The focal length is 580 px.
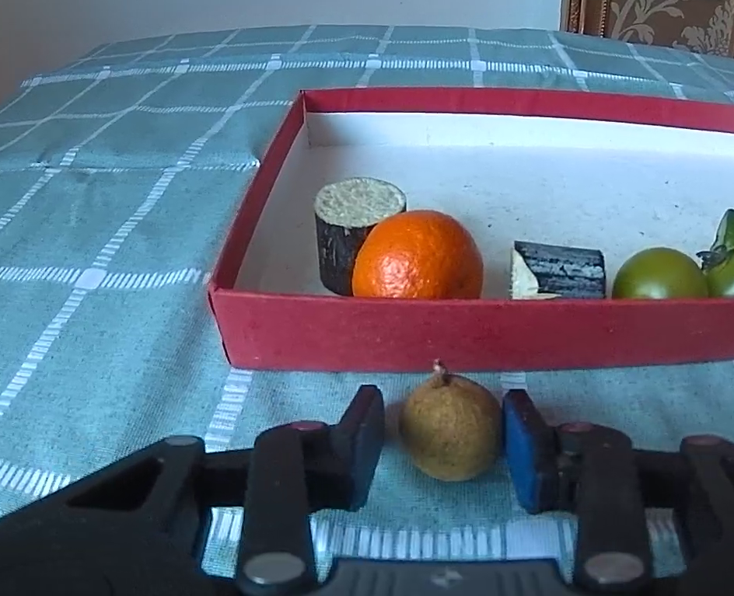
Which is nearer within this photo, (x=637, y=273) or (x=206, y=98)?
(x=637, y=273)

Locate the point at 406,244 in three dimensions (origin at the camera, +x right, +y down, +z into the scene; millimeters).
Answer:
(11, -16, 168)

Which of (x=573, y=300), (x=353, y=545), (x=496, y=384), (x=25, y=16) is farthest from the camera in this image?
(x=25, y=16)

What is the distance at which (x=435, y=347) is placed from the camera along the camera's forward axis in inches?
6.81

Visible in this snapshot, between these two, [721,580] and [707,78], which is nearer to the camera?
[721,580]

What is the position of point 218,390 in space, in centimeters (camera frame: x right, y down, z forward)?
(-4.9, 3.0, 18.3)

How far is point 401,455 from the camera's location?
0.158 metres

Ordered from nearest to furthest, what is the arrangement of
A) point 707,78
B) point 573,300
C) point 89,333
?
point 573,300, point 89,333, point 707,78

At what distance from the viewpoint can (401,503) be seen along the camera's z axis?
5.76 inches

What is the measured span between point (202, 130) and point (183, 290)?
0.176 m

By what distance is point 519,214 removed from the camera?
25.5cm

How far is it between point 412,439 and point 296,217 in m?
0.147

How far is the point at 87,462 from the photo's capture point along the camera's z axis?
156 mm

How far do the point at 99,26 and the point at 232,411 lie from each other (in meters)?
0.789

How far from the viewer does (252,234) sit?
213mm

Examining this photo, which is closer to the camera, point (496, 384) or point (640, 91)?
point (496, 384)

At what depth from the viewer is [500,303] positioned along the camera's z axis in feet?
0.519

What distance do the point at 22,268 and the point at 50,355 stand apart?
0.242 ft

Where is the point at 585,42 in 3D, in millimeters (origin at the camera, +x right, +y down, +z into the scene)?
(226, -271, 539)

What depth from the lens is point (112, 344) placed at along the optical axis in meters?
0.200

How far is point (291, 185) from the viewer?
0.911 ft

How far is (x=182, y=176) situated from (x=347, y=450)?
23.9 centimetres

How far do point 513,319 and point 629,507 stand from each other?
0.094m
